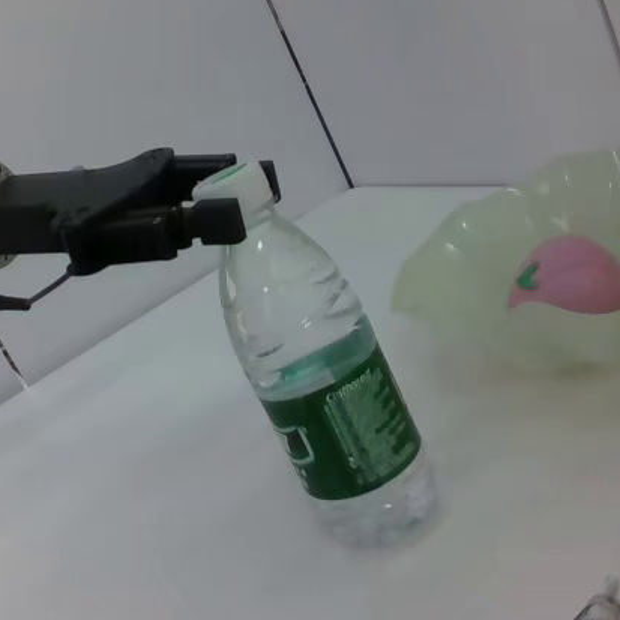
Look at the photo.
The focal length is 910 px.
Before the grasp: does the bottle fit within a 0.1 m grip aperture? yes
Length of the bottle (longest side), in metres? 0.186
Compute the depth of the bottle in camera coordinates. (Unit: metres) 0.390
